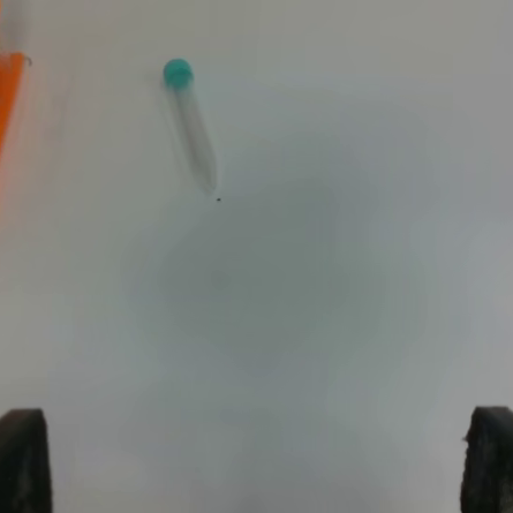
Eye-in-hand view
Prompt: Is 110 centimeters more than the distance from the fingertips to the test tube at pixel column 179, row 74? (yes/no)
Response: yes

